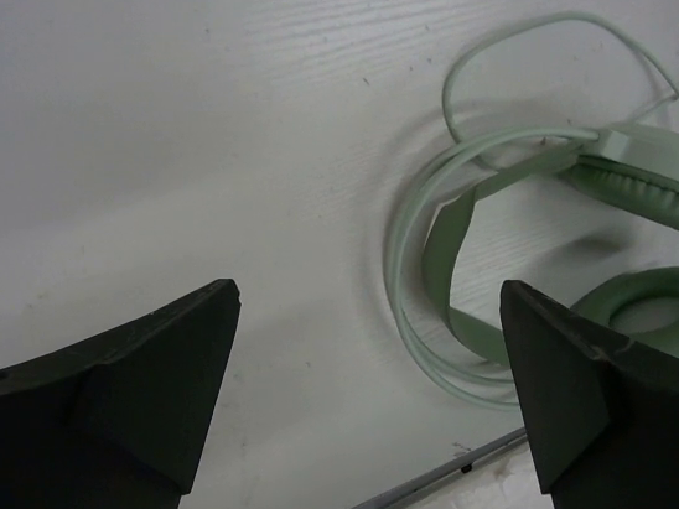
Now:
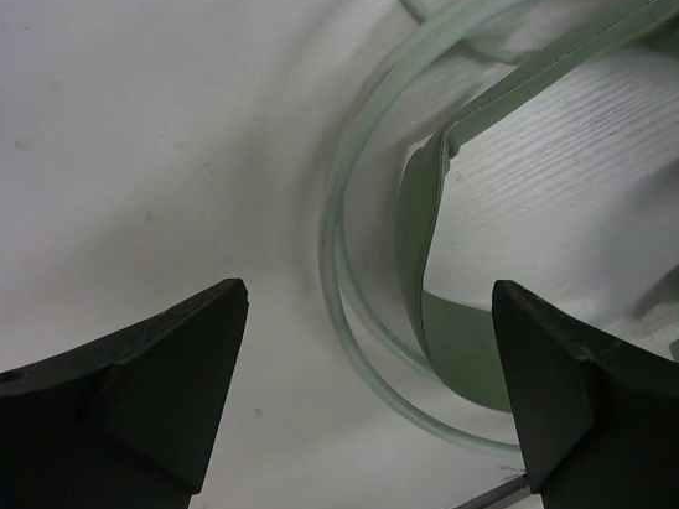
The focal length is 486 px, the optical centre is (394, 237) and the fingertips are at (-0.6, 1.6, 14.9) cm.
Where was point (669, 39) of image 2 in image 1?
[571, 174]
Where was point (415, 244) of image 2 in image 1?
[447, 255]
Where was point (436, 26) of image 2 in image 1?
[471, 144]
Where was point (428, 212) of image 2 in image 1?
[460, 233]
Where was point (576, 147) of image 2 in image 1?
[520, 225]
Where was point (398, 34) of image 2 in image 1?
[445, 145]
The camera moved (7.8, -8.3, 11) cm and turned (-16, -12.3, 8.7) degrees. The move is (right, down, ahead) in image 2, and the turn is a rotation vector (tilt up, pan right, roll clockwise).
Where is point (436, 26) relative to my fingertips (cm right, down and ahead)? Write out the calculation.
In image 1: (471, 144)
Lens distortion: small
With the camera's turn undone = (471, 144) rotated by (16, 12.3, -8.7) degrees = (569, -42)
Disparity in x = 569 - 436 = 133 px
Pixels from centre = 569 - 394 = 175 px
Depth = (focal length · move right - pixels from centre · move ahead) / disparity = (486 · 7.8 - 175 · 11) / 133 = (3790.8 - 1925) / 133 = 1865.8 / 133 = 14.0 cm
Right of the camera = (x - centre x) · depth / focal length = (436 - 394) · 14.0 / 486 = 1.2 cm
Down from the camera = (y - centre y) · depth / focal length = (26 - 237) · 14.0 / 486 = -6.1 cm
Offset = (right, down, depth) - fingertips = (1.2, -6.1, 14.0) - (-0.6, 1.6, 14.9) = (1.8, -7.7, -0.9) cm
Is that point where the fingertips would close? no
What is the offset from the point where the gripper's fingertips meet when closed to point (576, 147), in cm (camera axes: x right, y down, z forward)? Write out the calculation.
In image 1: (520, 225)
Lens distortion: small
With the camera's turn undone = (520, 225) rotated by (16, 12.3, -8.7) degrees = (636, 46)
Disparity in y = 46 - 147 = -101 px
Pixels from centre = 46 - 237 = -191 px
Depth = (focal length · move down - pixels from centre · move ahead) / disparity = (486 · (-8.3) - (-191) · 11) / (-101) = (-4033.8 - (-2101)) / (-101) = -1932.8 / (-101) = 19.1 cm
Right of the camera = (x - centre x) · depth / focal length = (576 - 394) · 19.1 / 486 = 7.2 cm
Down from the camera = (y - centre y) · depth / focal length = (147 - 237) · 19.1 / 486 = -3.5 cm
Offset = (right, down, depth) - fingertips = (7.2, -3.5, 19.1) - (-0.6, 1.6, 14.9) = (7.8, -5.1, 4.2) cm
Is that point where the fingertips would close? no
